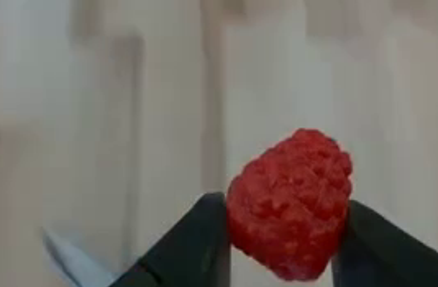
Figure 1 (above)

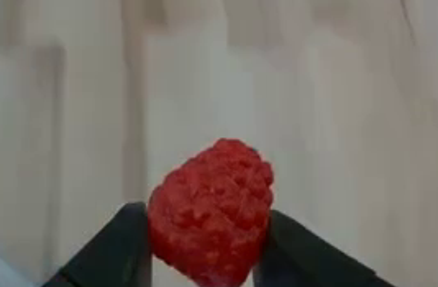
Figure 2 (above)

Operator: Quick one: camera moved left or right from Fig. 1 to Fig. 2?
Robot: right
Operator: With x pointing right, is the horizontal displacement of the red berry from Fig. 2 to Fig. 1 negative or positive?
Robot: positive
